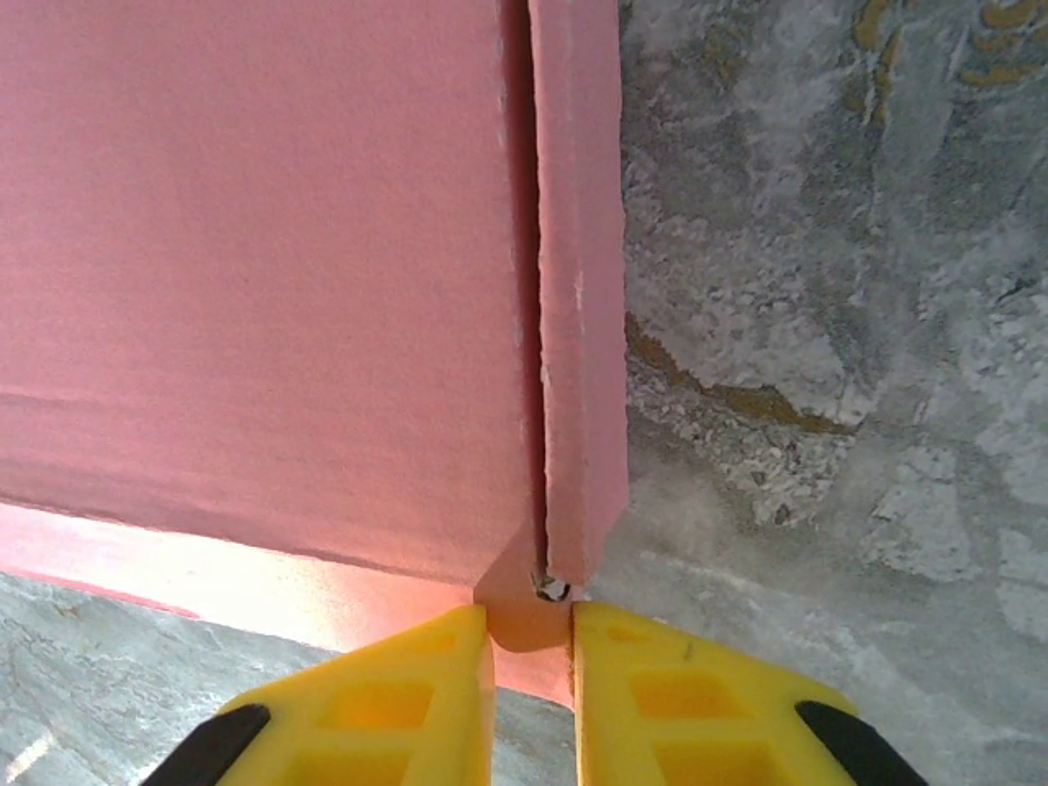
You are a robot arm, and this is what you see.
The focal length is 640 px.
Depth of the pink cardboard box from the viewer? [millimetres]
Maybe 84 mm.
